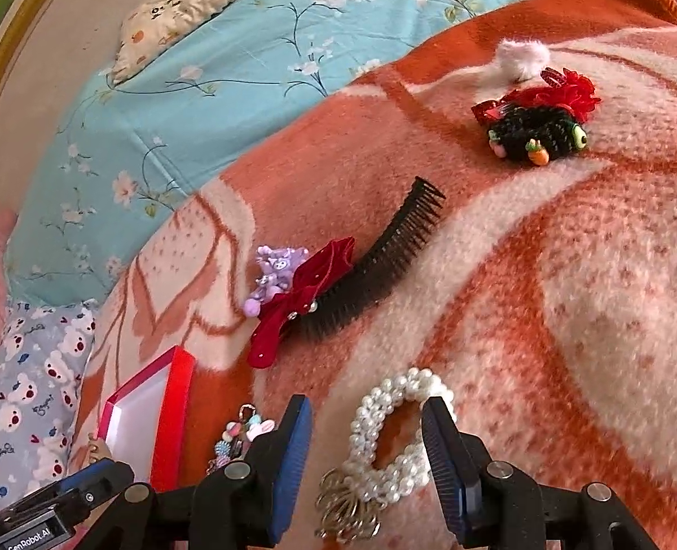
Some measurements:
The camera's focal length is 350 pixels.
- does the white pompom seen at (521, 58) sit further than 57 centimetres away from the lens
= nope
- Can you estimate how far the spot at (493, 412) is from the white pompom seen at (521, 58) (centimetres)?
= 31
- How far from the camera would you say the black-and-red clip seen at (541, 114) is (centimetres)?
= 19
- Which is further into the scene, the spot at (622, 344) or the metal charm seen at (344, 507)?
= metal charm seen at (344, 507)
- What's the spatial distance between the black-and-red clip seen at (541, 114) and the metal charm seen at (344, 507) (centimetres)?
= 27
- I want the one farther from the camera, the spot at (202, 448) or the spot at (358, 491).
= spot at (202, 448)
